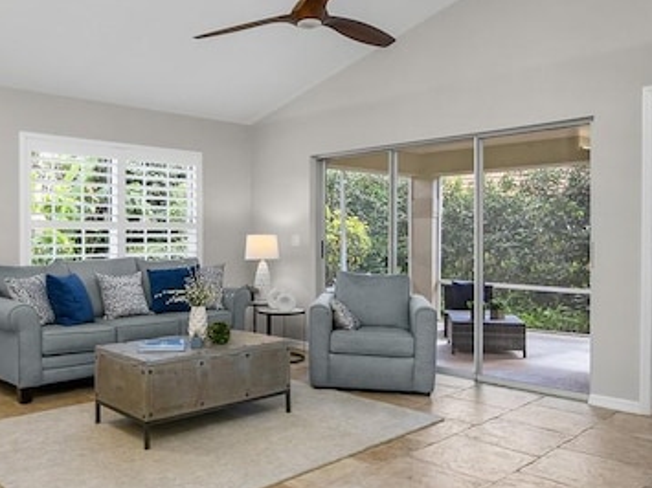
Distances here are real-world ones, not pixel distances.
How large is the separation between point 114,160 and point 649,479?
5.06 meters

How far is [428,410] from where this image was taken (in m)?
4.47

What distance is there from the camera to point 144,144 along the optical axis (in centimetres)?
617

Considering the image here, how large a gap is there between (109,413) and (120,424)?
11.5 inches

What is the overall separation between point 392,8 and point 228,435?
3.75 metres

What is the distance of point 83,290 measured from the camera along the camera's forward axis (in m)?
4.87

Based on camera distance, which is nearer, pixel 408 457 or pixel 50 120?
pixel 408 457

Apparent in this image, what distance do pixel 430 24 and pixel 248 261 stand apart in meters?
3.34

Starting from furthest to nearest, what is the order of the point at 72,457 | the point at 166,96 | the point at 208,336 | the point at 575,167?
1. the point at 166,96
2. the point at 575,167
3. the point at 208,336
4. the point at 72,457

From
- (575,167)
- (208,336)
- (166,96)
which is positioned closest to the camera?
(208,336)

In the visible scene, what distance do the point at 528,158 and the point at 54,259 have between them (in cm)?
434

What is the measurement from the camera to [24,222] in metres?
5.25

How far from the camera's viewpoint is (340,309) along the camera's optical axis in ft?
16.6

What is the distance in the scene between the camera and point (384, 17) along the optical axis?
5.37 m

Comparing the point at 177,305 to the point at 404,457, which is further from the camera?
the point at 177,305

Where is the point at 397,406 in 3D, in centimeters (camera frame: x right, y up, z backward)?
(51, -120, -452)

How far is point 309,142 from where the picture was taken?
259 inches

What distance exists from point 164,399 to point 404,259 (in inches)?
123

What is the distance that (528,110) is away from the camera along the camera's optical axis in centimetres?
501

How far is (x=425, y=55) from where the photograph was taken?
18.3 ft

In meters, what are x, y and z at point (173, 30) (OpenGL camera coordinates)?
(-1.26, 1.76, -4.81)

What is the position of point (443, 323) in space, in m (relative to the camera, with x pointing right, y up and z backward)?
(1.09, -0.75, -5.83)
